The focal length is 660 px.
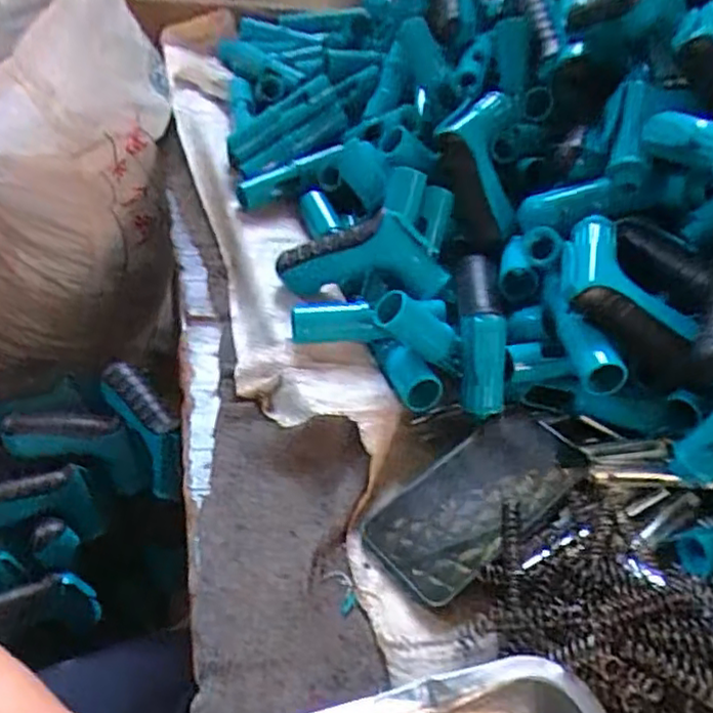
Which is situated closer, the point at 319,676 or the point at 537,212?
the point at 319,676

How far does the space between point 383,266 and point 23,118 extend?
34.2 centimetres

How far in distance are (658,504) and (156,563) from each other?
48.3cm

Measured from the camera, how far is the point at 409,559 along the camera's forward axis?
42.4 centimetres

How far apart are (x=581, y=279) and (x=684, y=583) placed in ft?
0.683

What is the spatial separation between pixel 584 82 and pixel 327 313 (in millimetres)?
302

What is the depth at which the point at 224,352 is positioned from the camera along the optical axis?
0.549 metres

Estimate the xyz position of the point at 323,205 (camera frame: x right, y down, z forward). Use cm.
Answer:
(-3.2, -14.7, 64.6)

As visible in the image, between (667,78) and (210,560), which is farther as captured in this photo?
(667,78)

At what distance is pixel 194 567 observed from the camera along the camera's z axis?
1.340 feet

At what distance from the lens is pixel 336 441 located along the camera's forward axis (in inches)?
18.78

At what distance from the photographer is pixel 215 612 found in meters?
0.387

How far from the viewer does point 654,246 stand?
500 millimetres

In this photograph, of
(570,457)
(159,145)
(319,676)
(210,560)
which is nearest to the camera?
(319,676)

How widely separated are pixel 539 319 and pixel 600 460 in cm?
11.1

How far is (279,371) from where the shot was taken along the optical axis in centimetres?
49.7

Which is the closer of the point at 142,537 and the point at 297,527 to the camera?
the point at 297,527

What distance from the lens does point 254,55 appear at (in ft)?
2.819

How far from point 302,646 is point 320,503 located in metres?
0.103

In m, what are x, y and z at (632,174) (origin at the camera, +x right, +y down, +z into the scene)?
(0.204, -0.134, 0.490)

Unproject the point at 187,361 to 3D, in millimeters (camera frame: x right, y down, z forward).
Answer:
(-136, 4, 537)

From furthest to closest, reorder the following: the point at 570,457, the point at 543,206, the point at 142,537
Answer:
the point at 142,537 → the point at 543,206 → the point at 570,457

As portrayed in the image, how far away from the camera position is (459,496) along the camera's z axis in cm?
45.2
